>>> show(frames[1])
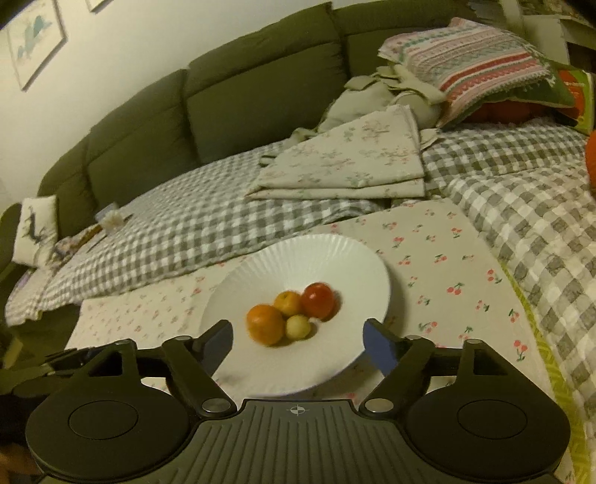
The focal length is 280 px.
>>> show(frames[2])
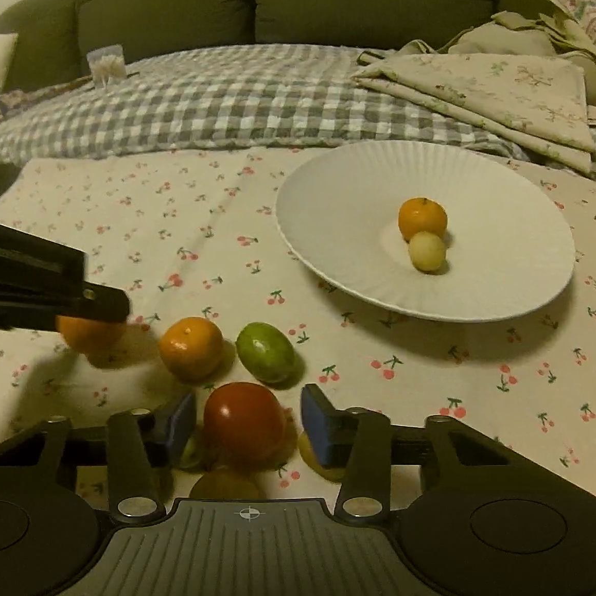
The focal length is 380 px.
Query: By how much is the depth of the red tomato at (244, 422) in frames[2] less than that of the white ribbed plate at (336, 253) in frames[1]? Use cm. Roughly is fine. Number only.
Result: 17
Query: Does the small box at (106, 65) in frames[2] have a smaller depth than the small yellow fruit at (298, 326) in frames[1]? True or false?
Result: false
